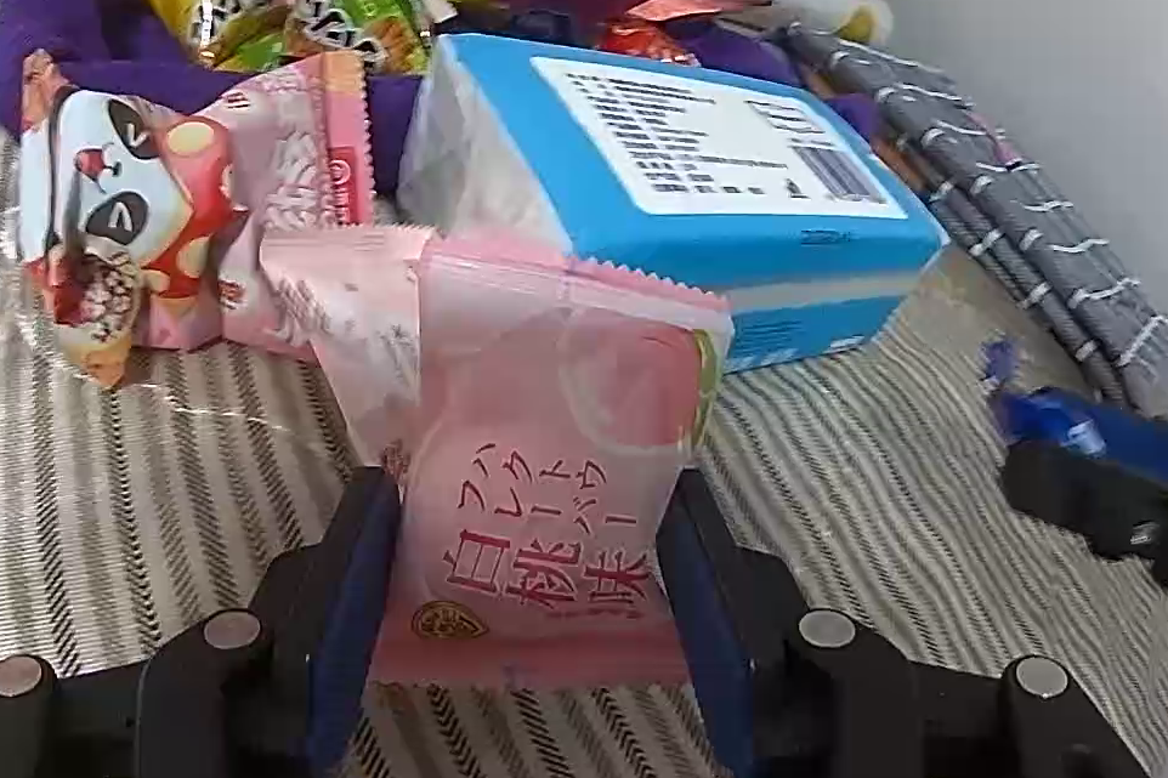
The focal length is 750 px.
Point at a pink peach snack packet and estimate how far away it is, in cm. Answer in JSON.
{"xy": [570, 384], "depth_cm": 10.6}
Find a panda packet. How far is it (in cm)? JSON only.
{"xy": [145, 208], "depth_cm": 12.8}
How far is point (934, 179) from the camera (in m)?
0.394
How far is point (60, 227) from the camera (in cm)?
12.6
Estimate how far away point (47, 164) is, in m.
0.127
